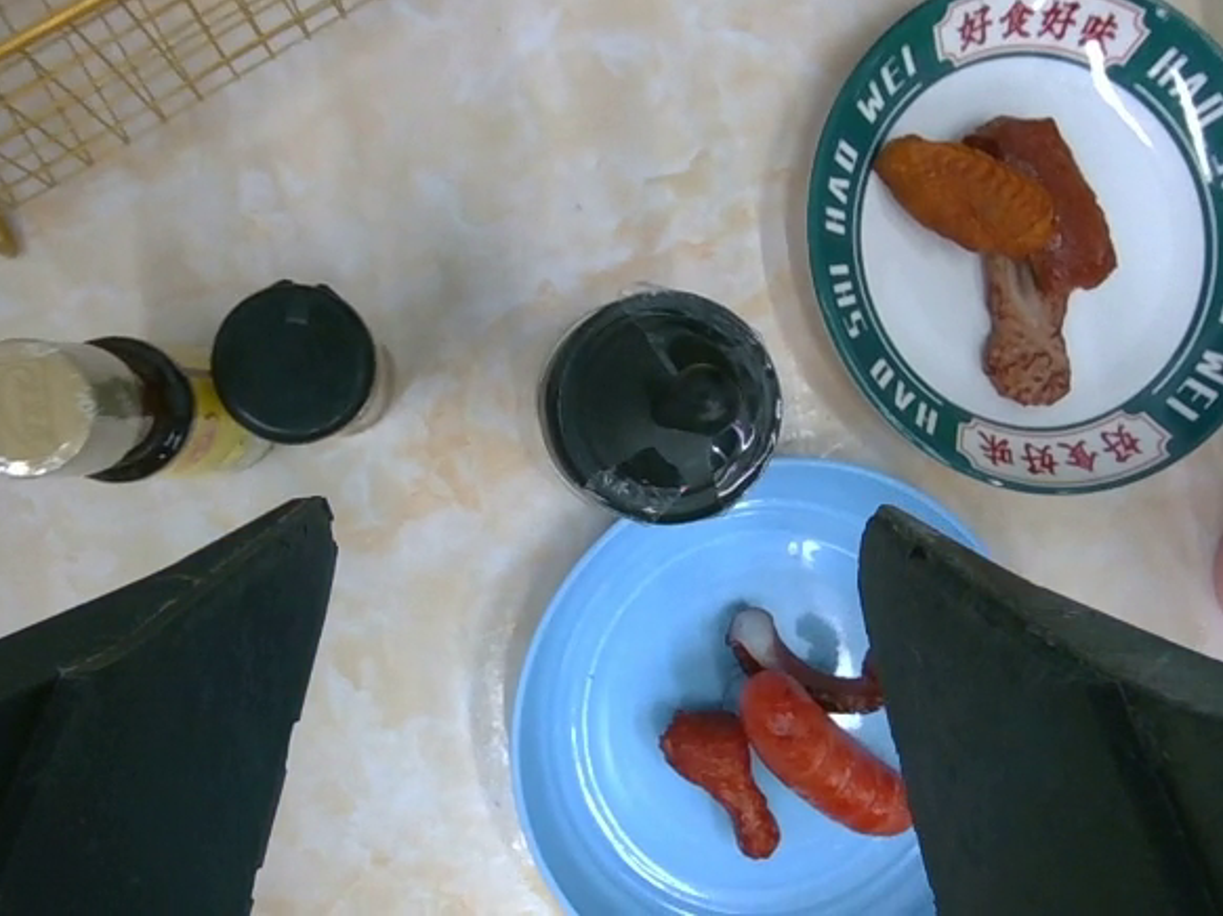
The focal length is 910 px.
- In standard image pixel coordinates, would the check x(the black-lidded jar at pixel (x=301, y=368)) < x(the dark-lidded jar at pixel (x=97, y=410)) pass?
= no
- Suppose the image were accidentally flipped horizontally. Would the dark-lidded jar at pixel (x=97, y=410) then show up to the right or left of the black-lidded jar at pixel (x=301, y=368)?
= right
